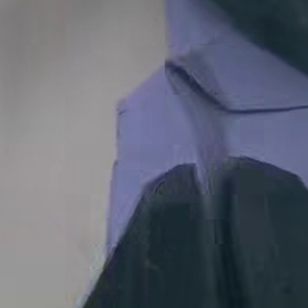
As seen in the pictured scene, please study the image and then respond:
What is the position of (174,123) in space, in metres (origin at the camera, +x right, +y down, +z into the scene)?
(0.004, -0.006, 0.112)

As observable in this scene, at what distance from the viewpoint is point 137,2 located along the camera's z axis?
0.13 m

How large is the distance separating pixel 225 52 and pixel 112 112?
0.03 m

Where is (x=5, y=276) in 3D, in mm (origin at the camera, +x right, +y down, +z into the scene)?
(-26, 21, 109)

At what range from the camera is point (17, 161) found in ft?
0.40

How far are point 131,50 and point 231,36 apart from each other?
22mm

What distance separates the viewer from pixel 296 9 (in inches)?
3.93

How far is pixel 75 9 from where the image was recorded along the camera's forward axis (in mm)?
139

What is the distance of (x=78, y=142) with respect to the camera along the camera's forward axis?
0.12m

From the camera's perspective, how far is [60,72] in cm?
13.1

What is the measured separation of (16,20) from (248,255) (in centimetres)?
9.5

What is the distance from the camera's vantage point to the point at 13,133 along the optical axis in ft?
0.41

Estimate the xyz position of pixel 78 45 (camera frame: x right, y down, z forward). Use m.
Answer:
(-0.017, -0.024, 0.133)

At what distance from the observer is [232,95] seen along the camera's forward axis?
0.367 feet

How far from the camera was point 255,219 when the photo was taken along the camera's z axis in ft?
0.25

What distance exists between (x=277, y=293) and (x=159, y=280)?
1.3 centimetres
